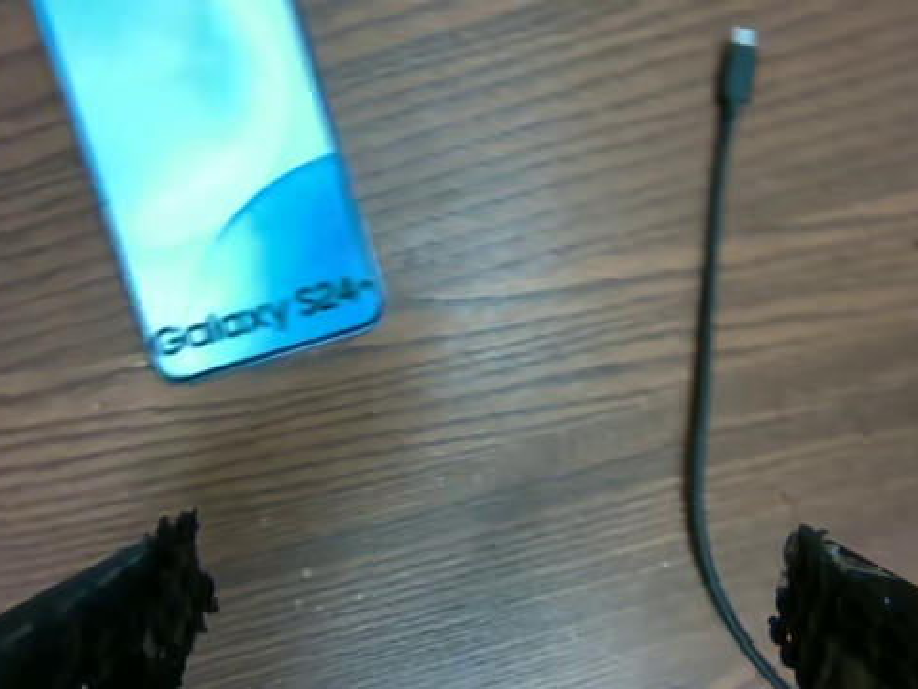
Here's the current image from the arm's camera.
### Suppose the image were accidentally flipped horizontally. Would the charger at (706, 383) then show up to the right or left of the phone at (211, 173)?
Left

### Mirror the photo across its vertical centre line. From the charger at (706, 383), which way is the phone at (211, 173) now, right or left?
Right

